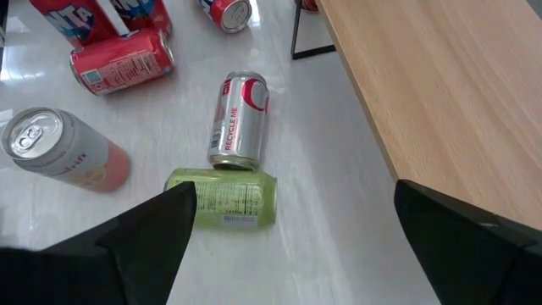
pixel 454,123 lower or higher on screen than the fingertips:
higher
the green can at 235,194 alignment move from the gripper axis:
left: 1.8 in and down: 3.4 in
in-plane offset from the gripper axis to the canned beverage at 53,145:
left: 8.2 in and down: 1.0 in
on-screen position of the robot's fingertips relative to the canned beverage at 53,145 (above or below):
below
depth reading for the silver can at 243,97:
12.8 in
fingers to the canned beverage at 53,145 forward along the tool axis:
5.4 in
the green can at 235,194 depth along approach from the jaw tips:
6.2 in
